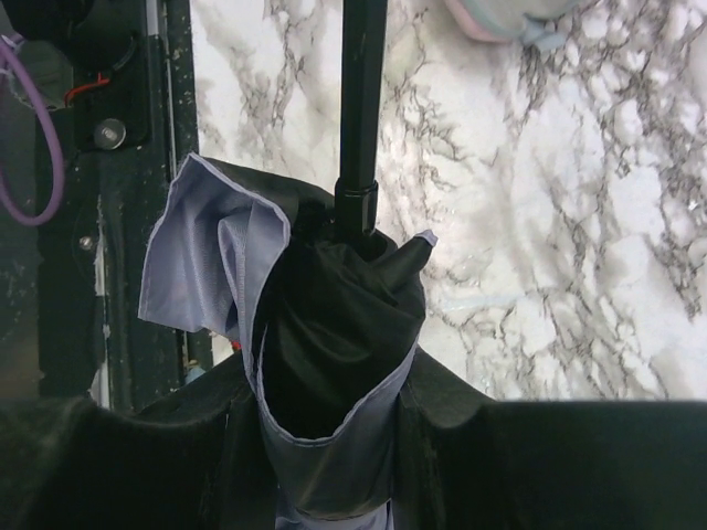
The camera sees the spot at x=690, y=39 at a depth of 361mm.
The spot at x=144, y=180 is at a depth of 389mm.
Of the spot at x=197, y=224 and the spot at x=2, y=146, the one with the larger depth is the spot at x=2, y=146.
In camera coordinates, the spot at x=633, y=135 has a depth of 353mm.
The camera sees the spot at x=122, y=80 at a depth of 402mm.
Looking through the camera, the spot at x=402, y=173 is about 367mm away.
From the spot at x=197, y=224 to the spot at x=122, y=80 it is 398mm.
